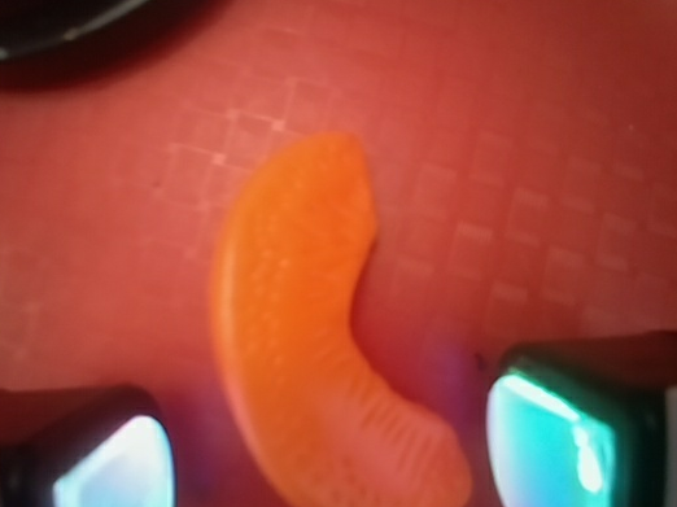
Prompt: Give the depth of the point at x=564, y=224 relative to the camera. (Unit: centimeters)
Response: Roughly 7.8 centimetres

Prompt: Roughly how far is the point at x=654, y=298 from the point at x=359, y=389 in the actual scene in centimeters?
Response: Roughly 5.8 centimetres

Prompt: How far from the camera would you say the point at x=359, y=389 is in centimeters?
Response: Roughly 6.5 centimetres

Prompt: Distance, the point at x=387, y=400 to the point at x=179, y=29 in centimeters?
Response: Roughly 7.8 centimetres

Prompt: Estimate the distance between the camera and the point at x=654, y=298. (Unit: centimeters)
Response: Roughly 7.6 centimetres

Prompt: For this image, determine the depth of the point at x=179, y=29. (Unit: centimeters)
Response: Roughly 8.1 centimetres

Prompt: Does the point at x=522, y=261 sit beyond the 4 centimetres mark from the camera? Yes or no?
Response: Yes

